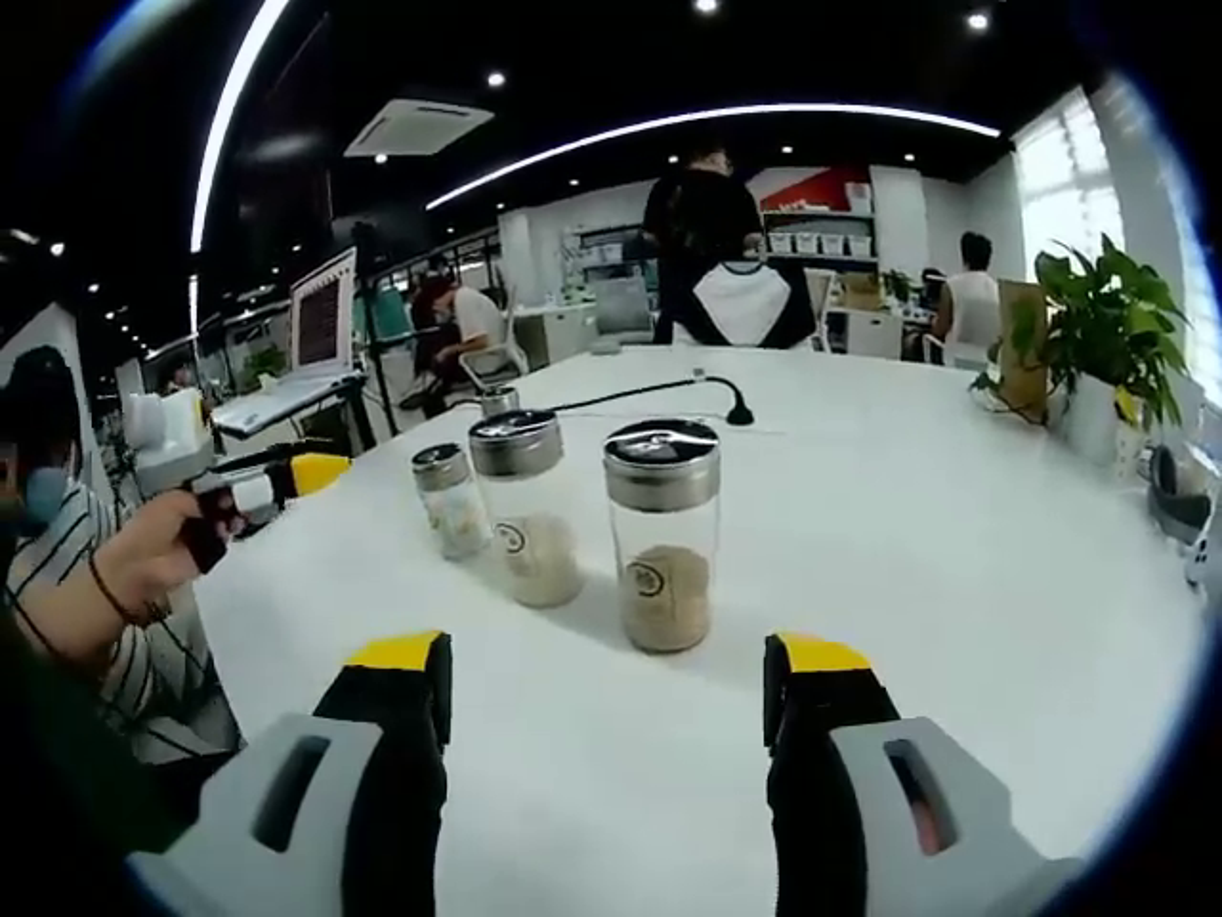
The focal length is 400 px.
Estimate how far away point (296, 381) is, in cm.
70.4
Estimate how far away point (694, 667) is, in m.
0.20
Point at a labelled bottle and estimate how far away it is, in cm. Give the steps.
Position in the image: (663, 533)
Endpoints: (613, 535), (716, 535)
Apparent size = 716 − 613 = 103 px
Physical size ≈ 4.9 cm
Distance = focal length × physical size / apparent size = 400 × 4.9 / 103 = 19.0 cm
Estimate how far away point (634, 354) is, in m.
1.04
